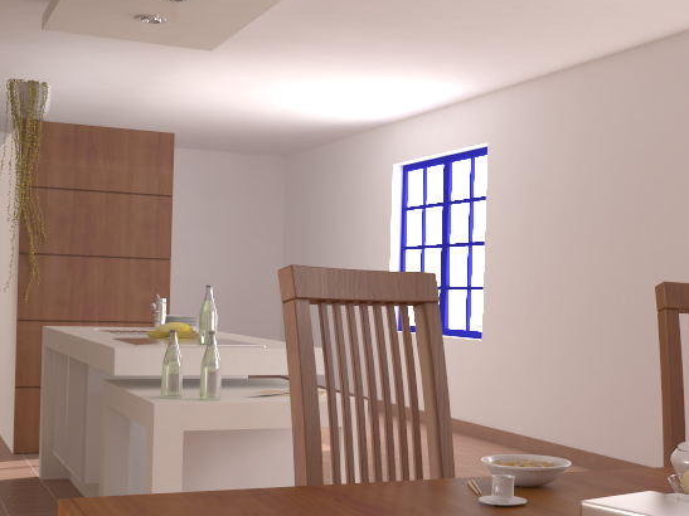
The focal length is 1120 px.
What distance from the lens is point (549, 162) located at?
724cm

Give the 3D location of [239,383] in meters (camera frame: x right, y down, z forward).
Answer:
(-0.42, 0.50, 4.54)

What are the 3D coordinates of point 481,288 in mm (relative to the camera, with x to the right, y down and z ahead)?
(1020, 229, 8246)

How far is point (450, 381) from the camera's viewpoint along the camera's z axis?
846 cm

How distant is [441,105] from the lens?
865cm

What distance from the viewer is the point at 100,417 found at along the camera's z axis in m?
5.05

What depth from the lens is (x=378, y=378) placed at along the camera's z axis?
9.77 metres

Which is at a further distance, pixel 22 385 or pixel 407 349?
pixel 22 385

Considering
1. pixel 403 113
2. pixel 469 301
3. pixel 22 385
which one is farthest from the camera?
pixel 403 113

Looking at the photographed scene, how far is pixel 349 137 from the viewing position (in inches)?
420

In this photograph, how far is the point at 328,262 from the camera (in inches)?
436

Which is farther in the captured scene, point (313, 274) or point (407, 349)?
point (407, 349)

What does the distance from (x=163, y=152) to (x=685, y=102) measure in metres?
3.24

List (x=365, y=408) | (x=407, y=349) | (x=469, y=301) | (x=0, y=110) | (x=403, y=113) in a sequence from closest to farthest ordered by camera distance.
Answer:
(x=407, y=349) < (x=365, y=408) < (x=469, y=301) < (x=403, y=113) < (x=0, y=110)

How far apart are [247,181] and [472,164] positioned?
432 cm

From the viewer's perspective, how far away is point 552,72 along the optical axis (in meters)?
7.21

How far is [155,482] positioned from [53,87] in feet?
18.6

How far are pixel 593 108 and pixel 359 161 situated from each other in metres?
3.87

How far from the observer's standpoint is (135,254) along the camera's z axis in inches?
281

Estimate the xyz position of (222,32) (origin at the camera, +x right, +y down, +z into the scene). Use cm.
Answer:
(-63, -117, 596)

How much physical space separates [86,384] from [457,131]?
429 centimetres

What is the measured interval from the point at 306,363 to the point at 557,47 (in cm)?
507

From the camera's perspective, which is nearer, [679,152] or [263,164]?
[679,152]
